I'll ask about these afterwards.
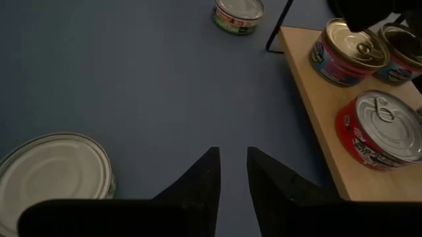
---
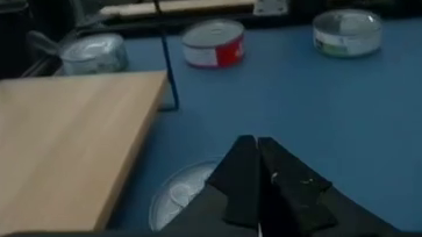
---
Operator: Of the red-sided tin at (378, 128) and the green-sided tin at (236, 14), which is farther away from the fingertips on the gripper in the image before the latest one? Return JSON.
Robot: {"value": "green-sided tin"}
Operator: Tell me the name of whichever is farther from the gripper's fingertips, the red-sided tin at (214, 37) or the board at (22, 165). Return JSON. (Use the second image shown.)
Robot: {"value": "red-sided tin"}
